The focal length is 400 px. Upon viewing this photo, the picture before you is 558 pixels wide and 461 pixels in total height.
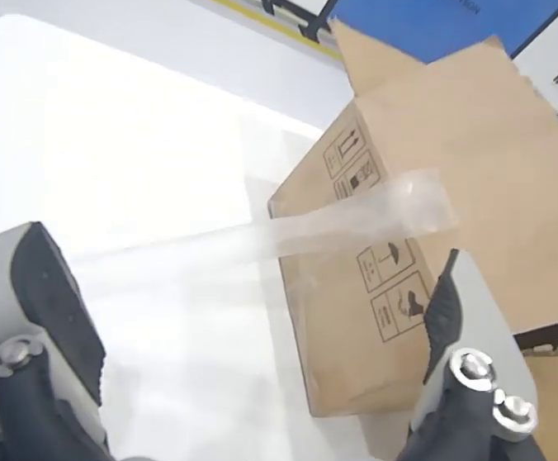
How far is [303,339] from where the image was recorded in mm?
360

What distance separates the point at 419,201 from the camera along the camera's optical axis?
263 millimetres

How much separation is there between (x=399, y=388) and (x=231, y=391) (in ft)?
0.420

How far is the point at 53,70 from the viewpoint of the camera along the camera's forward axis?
40.1 cm

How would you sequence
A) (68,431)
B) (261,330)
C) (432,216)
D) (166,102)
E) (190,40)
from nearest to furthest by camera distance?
(68,431), (432,216), (261,330), (166,102), (190,40)

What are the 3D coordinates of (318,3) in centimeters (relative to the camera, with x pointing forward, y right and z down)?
(235.8, 23.3, -135.5)

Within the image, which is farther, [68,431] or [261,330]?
[261,330]

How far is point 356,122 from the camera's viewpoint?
349 millimetres

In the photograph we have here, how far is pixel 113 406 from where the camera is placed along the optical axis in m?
0.261

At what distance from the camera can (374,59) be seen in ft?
1.333

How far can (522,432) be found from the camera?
0.255ft

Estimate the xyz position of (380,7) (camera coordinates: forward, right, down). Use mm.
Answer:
(2438, 622, -1365)

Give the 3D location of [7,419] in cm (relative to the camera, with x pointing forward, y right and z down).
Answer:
(6.2, -4.6, 3.2)

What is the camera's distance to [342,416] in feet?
1.149

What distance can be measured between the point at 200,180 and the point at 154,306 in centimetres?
16.1

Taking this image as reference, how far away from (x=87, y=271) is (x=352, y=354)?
0.708ft

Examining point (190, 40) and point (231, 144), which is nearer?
point (231, 144)

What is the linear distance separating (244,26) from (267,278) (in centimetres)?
205.2

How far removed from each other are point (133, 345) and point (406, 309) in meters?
0.200

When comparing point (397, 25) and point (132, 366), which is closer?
point (132, 366)

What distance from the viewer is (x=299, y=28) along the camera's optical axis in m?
2.450

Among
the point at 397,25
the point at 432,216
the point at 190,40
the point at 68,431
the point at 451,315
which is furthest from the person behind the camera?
the point at 397,25

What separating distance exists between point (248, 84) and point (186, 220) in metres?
1.545
